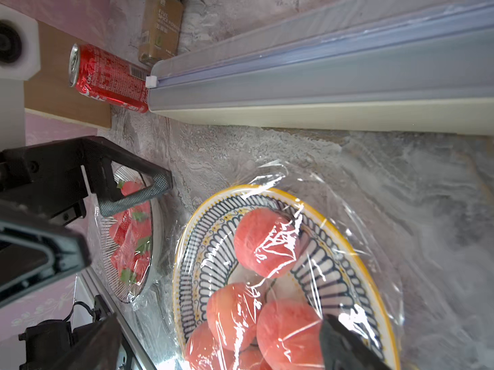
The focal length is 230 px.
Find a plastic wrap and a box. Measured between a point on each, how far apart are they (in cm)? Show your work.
Plastic wrap: at (280, 258), depth ≈ 16.2 cm
Box: at (154, 31), depth ≈ 31.2 cm
Difference across the image ≈ 28.6 cm
Depth difference = 31.2 − 16.2 = 15.0 cm
Straight-line distance = √(difference across the image² + depth difference²) = √(28.6² + 15.0²) = 32.3 cm
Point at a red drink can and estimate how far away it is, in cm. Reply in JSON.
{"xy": [104, 76], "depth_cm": 32.3}
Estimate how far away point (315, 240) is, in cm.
16.7
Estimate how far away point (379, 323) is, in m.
0.128
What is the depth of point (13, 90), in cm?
14.3
